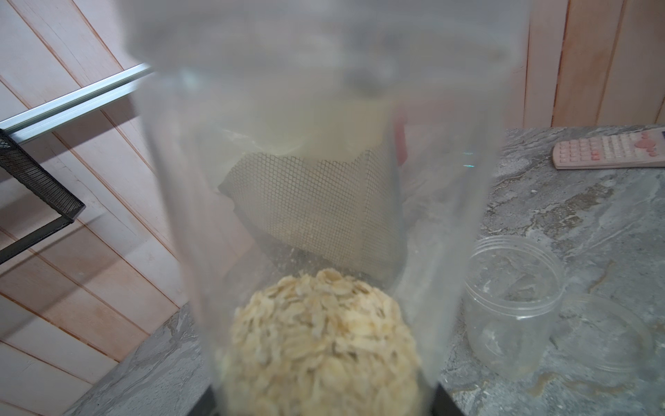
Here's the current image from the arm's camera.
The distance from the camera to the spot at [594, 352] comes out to 0.21 m.
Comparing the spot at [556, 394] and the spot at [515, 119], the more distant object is the spot at [515, 119].
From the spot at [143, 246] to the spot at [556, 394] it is 0.65 m.
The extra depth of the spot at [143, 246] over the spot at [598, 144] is 0.11 m.
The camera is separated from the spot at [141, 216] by 0.47 m.
